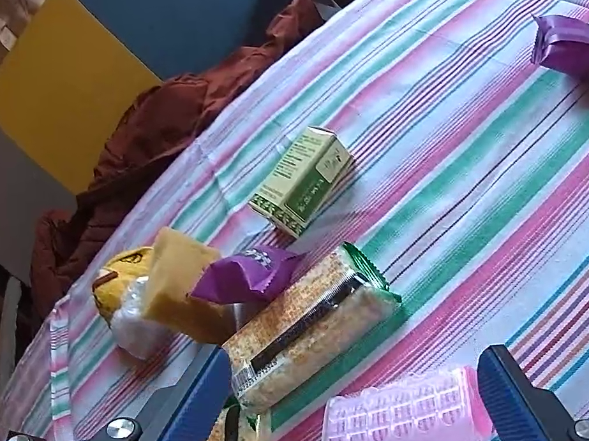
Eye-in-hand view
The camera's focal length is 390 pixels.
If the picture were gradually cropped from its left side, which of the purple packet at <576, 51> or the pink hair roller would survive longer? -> The purple packet.
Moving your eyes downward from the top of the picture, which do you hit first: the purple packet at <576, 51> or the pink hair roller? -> The purple packet.
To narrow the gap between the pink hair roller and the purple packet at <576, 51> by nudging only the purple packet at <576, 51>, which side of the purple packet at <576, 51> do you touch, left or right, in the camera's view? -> Right.
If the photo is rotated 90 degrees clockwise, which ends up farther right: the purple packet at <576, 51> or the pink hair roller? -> The purple packet.
